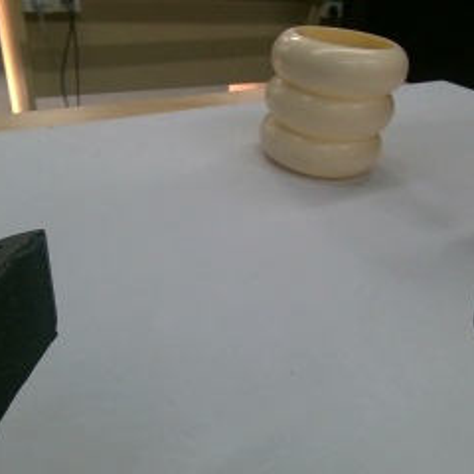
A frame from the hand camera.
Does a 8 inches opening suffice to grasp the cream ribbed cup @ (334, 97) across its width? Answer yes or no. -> yes
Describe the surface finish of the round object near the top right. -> It is smooth and glossy, with three bulging rounded bands stacked one above another.
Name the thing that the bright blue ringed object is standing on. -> The ringed object is cream, not blue; it stands on a pale tabletop surface.
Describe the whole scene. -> A glossy cream object made of three rounded bands stands on a plain, pale surface toward the upper right. A dark, angular piece pokes in from the left edge. Behind the surface is a dim background with hanging cables and a glowing vertical strip at the upper left.
